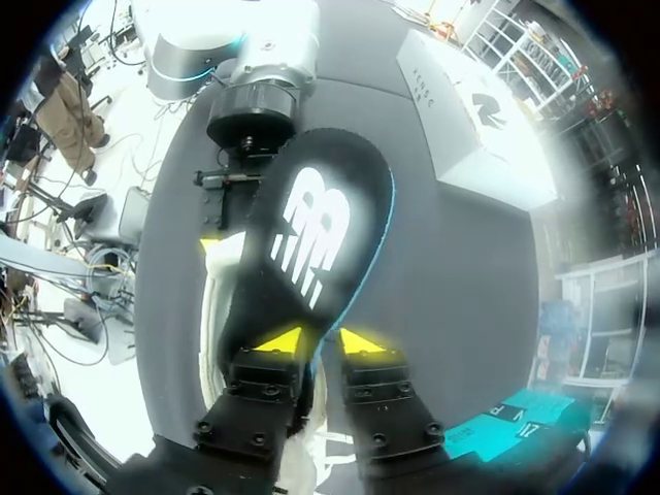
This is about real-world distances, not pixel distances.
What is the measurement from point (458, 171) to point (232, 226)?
0.989ft

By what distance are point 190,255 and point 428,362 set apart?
1.035 feet

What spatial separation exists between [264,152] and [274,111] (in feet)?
0.189

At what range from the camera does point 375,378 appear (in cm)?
7.2

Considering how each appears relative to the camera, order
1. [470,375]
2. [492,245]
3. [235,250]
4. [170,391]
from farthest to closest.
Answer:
[492,245]
[470,375]
[170,391]
[235,250]

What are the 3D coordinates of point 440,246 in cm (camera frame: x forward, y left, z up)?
(25.9, -15.5, 0.4)

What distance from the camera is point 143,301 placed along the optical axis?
19.2cm

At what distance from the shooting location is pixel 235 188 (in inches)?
9.19

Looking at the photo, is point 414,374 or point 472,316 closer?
point 414,374

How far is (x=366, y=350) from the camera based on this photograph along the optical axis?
3.50 inches

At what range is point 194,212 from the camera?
22.2cm

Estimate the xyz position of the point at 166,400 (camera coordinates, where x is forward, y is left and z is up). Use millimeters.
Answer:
(170, 199, -191)

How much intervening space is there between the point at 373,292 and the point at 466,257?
0.513ft

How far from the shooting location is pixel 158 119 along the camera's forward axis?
3.350ft

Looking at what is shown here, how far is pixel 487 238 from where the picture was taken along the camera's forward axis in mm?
278

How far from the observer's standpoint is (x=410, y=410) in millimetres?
55

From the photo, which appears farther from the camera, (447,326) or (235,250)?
(447,326)

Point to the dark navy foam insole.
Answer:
(319, 217)
